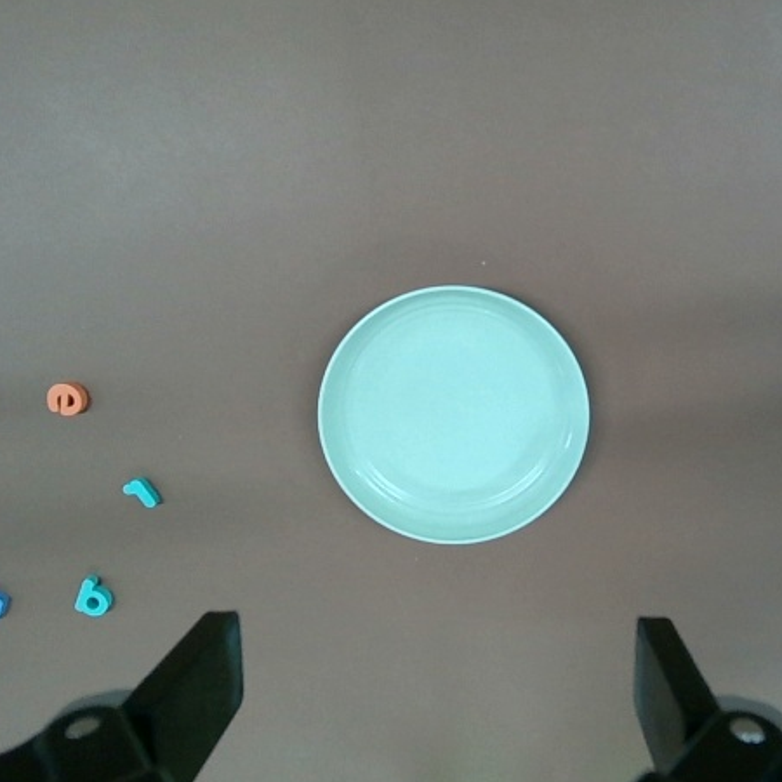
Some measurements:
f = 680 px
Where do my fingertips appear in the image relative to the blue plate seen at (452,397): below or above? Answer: Below.
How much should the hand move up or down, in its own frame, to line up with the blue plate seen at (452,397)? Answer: Up 1.2 centimeters.
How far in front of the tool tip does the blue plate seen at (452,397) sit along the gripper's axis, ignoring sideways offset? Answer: Approximately 34.9 centimeters.
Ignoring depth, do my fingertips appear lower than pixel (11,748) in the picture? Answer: No.
